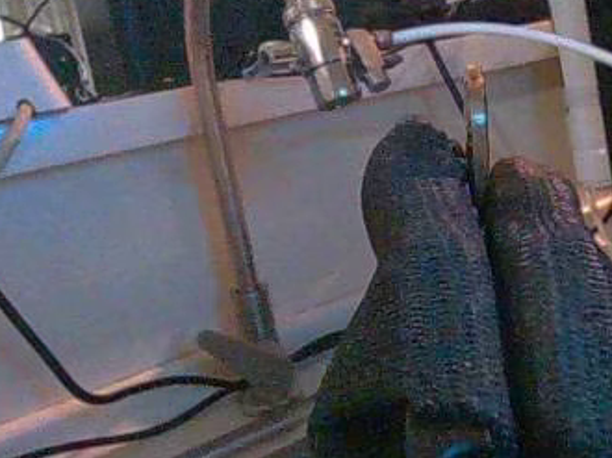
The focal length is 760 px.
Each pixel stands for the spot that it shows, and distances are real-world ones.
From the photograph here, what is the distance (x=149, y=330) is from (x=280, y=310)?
0.347 ft

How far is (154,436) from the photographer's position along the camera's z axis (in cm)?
53.9

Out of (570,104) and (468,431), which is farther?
(570,104)

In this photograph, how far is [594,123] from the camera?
58.6cm

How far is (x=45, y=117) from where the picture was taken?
0.490 metres

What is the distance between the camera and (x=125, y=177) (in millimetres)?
517

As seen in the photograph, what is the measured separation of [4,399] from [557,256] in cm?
50.5

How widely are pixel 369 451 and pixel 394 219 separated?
1.06 inches

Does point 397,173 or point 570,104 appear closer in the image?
point 397,173

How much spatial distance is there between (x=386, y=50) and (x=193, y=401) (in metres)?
0.306

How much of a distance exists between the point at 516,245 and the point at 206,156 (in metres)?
0.475

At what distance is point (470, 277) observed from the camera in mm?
69

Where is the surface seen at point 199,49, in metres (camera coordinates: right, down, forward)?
(-0.069, -0.118, 0.492)

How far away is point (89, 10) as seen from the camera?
67.0cm

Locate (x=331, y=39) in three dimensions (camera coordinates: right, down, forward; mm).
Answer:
(12, -88, 342)

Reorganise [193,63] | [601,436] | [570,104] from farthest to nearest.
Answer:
[570,104], [193,63], [601,436]

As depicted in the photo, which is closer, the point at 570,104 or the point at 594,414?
the point at 594,414

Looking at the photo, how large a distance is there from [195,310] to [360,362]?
492 millimetres

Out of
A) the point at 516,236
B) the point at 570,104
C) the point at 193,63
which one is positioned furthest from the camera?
the point at 570,104

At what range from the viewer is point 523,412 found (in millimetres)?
61

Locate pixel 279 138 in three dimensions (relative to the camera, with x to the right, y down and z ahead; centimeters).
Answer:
(-2.0, -7.0, 57.6)

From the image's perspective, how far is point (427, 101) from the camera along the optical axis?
2.079 ft

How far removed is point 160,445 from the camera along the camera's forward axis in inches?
20.84
